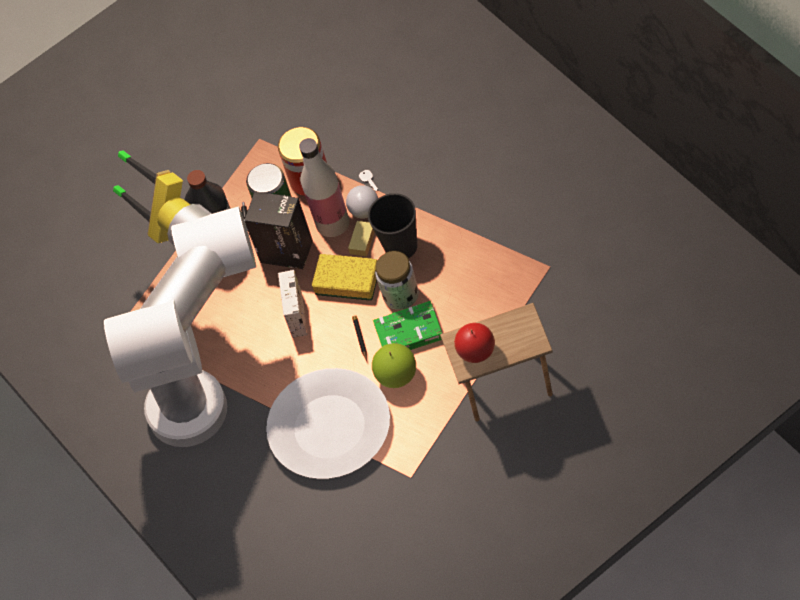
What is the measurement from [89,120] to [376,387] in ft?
2.663

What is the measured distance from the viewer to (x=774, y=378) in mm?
3706

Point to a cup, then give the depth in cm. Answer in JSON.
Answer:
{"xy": [394, 223], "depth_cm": 393.5}

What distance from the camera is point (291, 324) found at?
3846mm

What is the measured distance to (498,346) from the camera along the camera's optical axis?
364.2 cm

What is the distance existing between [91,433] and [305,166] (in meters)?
0.568

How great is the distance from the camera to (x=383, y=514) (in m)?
3.685

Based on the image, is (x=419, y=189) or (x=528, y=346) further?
(x=419, y=189)

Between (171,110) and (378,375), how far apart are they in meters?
0.728

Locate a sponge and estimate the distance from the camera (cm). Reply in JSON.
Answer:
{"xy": [345, 277], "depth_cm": 389.3}

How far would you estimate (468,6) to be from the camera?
419.8cm

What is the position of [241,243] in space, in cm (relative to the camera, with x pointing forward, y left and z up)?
(363.3, 24.9, 8.9)

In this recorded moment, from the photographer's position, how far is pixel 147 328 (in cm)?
351.7

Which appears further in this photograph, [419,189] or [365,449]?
[419,189]

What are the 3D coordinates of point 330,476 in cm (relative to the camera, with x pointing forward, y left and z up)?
(371.4, 11.1, -28.3)

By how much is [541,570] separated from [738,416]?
405 mm

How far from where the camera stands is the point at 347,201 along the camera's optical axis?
12.987 ft

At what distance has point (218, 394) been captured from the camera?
3807 millimetres
